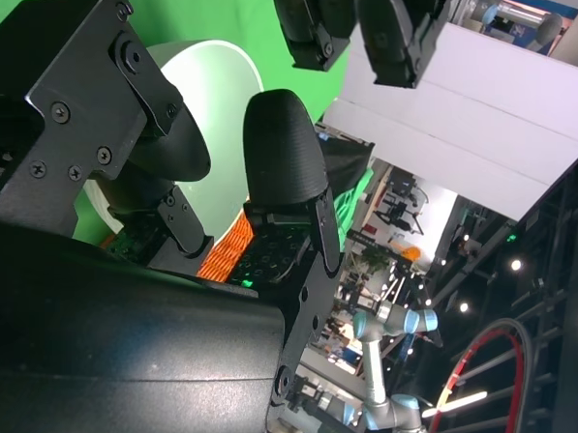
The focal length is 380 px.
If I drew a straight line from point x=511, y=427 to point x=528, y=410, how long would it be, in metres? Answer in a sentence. distance from point x=511, y=427 to point x=528, y=410 is roughly 0.225 metres
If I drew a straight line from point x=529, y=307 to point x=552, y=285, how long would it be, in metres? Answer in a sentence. distance from point x=529, y=307 to point x=552, y=285 is roughly 0.400 metres
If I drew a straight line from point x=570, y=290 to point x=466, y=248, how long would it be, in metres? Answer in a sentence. distance from point x=570, y=290 to point x=466, y=248 is roughly 1.785 metres
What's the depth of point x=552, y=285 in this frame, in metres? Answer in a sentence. Point x=552, y=285 has a depth from the camera of 3.500 metres.
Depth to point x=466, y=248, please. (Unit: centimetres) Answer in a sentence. Relative to the camera, point x=466, y=248 sits at a depth of 496.6 centimetres.
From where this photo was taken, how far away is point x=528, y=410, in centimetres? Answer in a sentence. Relative to the camera, point x=528, y=410 sits at a depth of 308.1 centimetres.
